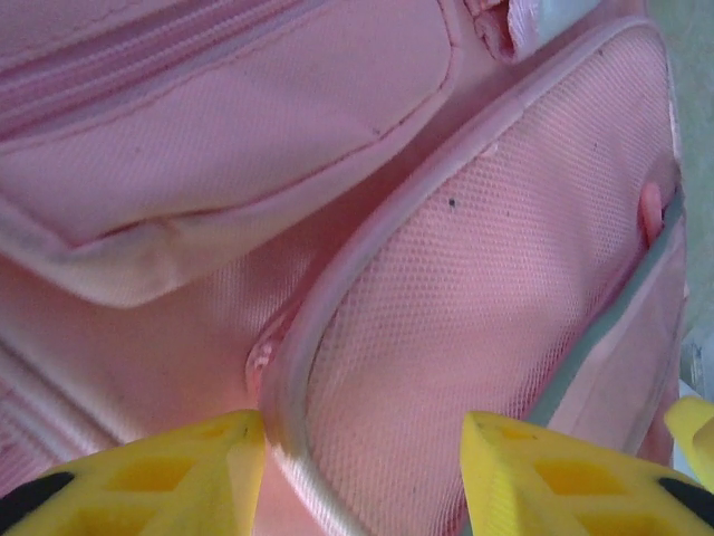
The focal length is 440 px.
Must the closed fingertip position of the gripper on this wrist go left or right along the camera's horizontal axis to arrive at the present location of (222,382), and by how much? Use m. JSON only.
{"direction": "left", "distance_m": 0.031}

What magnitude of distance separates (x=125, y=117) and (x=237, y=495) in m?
0.068

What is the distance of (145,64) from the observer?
75mm

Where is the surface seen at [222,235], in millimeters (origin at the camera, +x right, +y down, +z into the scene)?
(-24, -6, 80)

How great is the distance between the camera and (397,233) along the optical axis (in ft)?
0.337

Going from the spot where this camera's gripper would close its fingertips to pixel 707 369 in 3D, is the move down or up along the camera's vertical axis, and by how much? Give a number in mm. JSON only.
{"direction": "down", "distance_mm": 70}

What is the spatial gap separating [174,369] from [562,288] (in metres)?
0.122

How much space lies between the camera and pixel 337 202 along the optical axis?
0.107 m

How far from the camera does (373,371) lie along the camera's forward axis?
102 millimetres

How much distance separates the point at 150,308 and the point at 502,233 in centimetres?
9.3

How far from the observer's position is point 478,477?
0.269 feet

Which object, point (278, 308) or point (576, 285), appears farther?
point (576, 285)

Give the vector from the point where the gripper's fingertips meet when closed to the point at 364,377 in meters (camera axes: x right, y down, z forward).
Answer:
(0.001, -0.005, 0.005)

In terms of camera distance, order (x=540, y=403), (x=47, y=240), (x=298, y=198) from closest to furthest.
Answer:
(x=47, y=240)
(x=298, y=198)
(x=540, y=403)

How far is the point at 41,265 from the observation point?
0.065 metres

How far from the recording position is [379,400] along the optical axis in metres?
0.104

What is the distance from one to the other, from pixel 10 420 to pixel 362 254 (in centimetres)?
7.1

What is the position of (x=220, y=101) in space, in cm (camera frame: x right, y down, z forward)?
(-2.5, -3.1, 8.1)

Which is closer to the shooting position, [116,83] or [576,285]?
[116,83]

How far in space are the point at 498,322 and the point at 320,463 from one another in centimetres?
6.5

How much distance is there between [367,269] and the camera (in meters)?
0.099

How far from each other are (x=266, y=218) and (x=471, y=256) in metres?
0.059

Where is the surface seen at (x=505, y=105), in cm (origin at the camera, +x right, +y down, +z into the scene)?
(4.2, -4.6, 12.4)

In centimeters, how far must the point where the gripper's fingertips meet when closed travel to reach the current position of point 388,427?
1.6

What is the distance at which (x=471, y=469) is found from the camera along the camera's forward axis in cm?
8.6

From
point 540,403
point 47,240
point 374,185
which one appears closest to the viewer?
point 47,240
